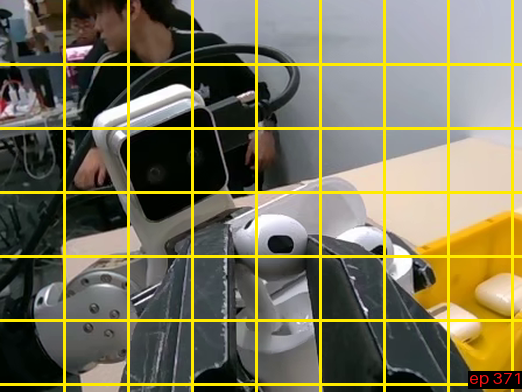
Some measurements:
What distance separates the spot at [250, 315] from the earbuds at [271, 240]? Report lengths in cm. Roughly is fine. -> About 4 cm apart.
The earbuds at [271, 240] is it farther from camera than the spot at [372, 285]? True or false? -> True.
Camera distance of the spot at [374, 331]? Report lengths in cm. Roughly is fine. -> It's about 6 cm away.
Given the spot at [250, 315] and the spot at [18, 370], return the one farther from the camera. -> The spot at [18, 370] lies farther out.
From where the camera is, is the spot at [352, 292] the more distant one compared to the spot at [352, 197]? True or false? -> False.
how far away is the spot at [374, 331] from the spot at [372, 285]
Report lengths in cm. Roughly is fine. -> It's about 1 cm.
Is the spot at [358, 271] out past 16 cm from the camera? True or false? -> False.
